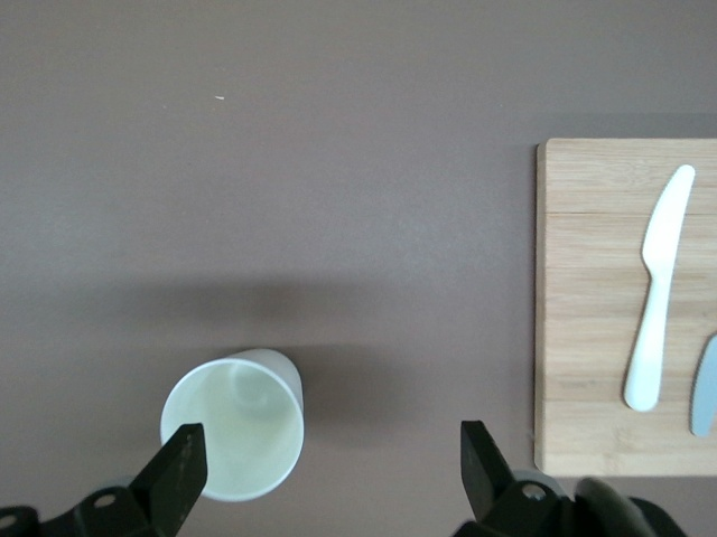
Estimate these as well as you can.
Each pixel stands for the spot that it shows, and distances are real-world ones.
Question: Measure how far the spot at pixel 296,392 and the spot at pixel 595,444 are from each other. Round it.
Answer: ~21 centimeters

Question: Check which of the spot at pixel 296,392 and the spot at pixel 469,43 is farther from the camera.
Answer: The spot at pixel 469,43

Question: Say the depth of the spot at pixel 171,50. Round it.
Answer: ~30 centimeters

Question: Depth to the spot at pixel 232,404, please. Round it.
Answer: ~30 centimeters

Question: In the actual world, the spot at pixel 171,50 is how far from the spot at pixel 469,43? Round it.
Answer: ~21 centimeters

Question: Find the distance between the spot at pixel 418,518 and the spot at pixel 232,404. Round it.
Answer: ~16 centimeters

Question: How far is the spot at pixel 595,444 from where the picture was taken? Round it.
Answer: ~30 centimeters

